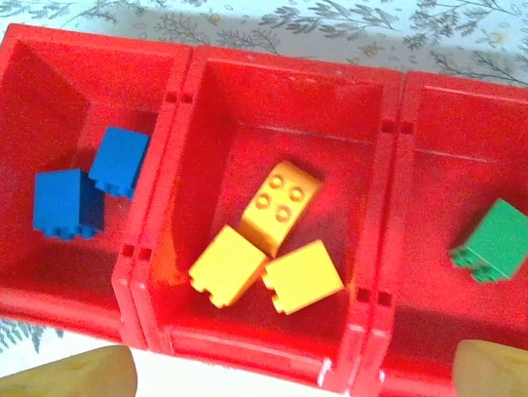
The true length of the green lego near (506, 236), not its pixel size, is 5 centimetres.
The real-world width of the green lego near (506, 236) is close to 3 centimetres.
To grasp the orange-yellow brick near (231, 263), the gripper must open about 3 centimetres.
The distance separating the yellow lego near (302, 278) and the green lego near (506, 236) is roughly 12 centimetres.
